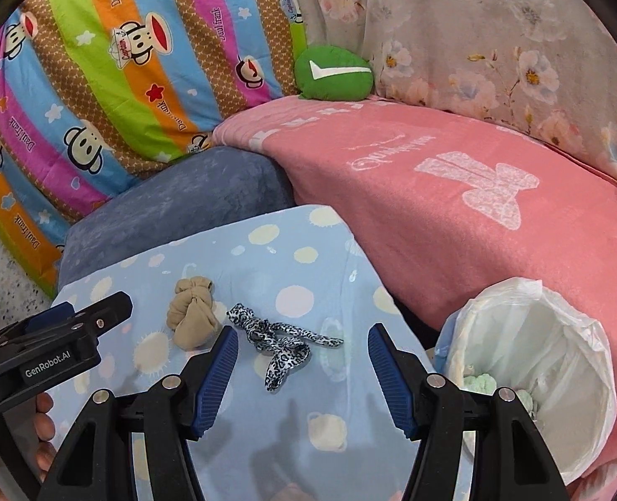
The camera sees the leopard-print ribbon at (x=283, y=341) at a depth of 24.1 cm.
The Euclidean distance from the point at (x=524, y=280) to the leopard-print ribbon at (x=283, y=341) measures 29.3 cm.
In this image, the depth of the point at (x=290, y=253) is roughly 36.2 cm.
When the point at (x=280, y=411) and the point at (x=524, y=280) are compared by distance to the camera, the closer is the point at (x=280, y=411).
